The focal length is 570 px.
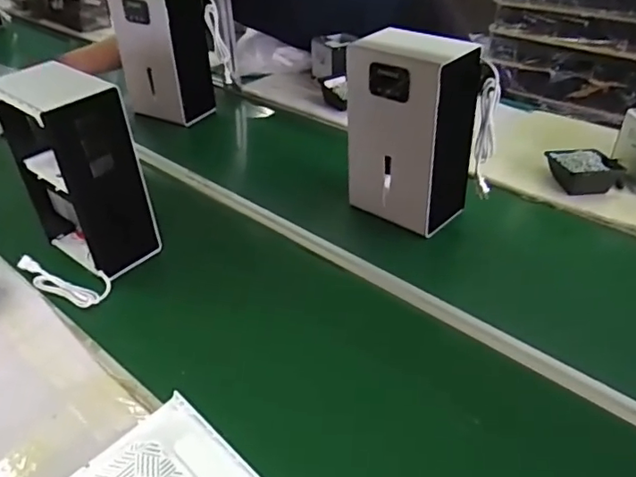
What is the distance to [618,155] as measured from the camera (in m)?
1.232

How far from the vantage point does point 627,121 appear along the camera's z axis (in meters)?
1.193

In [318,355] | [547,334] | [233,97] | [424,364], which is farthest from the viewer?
[233,97]

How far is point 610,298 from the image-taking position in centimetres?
129.3

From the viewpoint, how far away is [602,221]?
3.704ft

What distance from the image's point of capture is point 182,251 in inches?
44.30

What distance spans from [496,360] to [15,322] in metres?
0.803

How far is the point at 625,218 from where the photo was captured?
1.160 metres

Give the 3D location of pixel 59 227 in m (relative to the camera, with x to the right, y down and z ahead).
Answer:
(-0.539, -0.023, 1.180)

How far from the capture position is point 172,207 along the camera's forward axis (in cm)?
114.2

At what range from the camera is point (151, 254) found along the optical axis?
112.4 cm

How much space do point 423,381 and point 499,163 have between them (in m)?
0.584

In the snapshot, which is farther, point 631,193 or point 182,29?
point 182,29

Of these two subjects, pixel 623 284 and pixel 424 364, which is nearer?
pixel 424 364

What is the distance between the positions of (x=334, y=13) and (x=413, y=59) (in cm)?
107.6

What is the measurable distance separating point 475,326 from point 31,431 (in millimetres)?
738

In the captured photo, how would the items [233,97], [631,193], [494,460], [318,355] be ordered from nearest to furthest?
[494,460] → [318,355] → [631,193] → [233,97]

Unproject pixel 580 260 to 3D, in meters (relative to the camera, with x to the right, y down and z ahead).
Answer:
(0.596, 0.050, 1.294)

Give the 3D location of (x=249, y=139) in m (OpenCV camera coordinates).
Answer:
(-0.226, -0.326, 1.881)

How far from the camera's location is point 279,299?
1090 mm

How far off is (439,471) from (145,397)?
457 mm

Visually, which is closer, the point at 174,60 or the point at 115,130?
the point at 115,130

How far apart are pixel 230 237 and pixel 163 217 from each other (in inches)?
5.53
